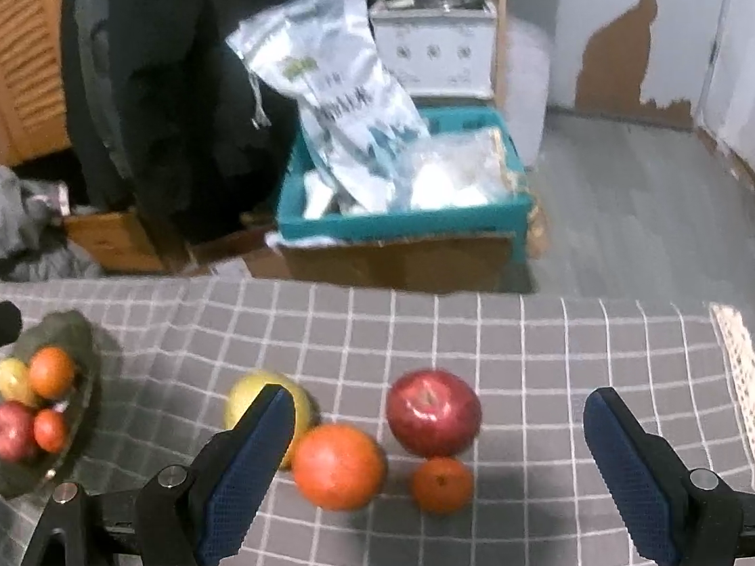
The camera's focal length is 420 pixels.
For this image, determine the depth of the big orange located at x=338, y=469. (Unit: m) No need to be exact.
I'd say 0.26 m.
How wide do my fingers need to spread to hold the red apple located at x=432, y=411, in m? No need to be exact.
My estimate is 0.07 m.
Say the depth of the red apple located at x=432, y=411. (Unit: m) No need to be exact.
It's roughly 0.28 m from the lens.
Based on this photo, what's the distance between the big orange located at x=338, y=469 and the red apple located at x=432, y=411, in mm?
Around 78 mm, point to point.
